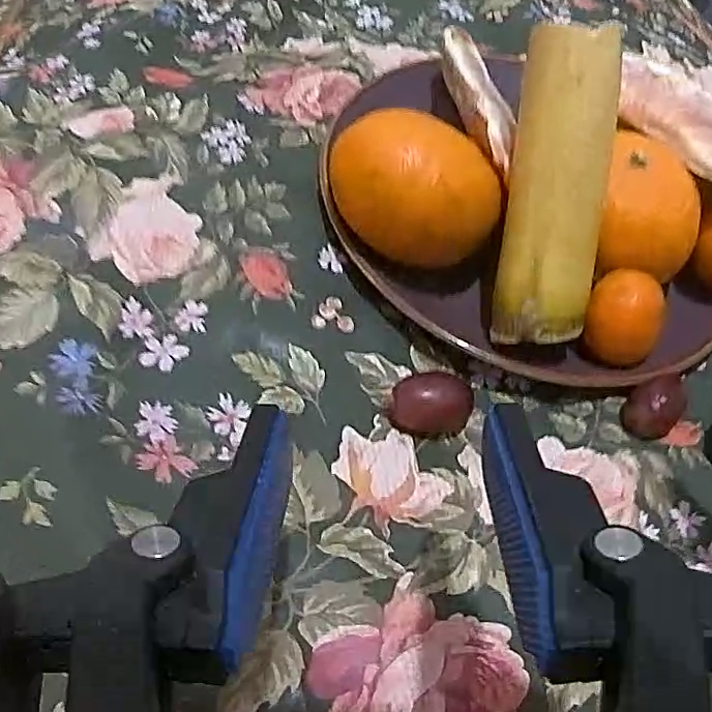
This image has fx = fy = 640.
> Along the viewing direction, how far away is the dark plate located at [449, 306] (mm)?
234 mm
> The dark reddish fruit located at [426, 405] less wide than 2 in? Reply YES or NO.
YES
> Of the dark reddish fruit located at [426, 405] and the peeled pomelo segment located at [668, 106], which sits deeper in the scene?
the peeled pomelo segment
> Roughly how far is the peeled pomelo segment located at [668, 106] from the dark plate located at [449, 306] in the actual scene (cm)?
12.8 cm
